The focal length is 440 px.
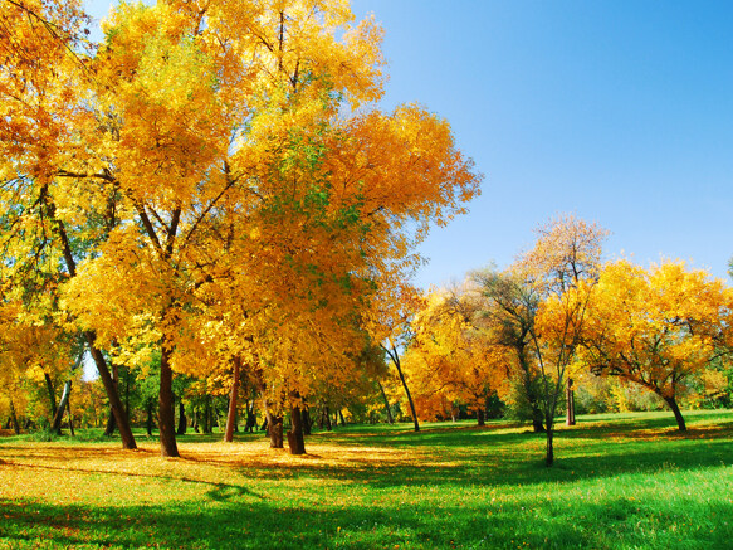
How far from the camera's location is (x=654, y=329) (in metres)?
19.6

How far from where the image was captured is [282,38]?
13.8m

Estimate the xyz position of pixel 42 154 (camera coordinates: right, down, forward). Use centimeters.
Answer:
(-731, -272, 993)

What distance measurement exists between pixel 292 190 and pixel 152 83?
3899 millimetres

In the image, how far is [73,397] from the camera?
46.7 meters

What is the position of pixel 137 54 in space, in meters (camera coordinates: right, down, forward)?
(-6.16, -5.92, 11.87)

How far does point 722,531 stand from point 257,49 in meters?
15.4

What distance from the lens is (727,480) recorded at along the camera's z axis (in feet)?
24.8

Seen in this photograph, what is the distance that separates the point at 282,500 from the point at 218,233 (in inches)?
333

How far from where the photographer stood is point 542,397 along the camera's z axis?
24449 millimetres

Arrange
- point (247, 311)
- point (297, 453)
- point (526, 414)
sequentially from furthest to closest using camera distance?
1. point (526, 414)
2. point (297, 453)
3. point (247, 311)

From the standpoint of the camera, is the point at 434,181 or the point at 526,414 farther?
the point at 526,414

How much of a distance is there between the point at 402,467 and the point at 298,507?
6658 millimetres

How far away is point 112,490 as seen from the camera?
28.8 ft

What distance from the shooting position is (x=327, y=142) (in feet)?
35.4

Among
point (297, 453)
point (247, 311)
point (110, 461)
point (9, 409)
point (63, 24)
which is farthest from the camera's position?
point (9, 409)

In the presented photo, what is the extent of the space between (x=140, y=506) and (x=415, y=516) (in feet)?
14.7

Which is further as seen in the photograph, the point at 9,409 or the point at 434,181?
the point at 9,409

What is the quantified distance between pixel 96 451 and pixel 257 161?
13.1m

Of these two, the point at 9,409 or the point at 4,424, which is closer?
the point at 9,409

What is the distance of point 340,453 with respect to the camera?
17326 millimetres

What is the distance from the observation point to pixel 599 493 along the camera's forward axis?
725 centimetres

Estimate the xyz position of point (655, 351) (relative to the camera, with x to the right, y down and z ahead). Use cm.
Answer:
(1292, 343, 1972)
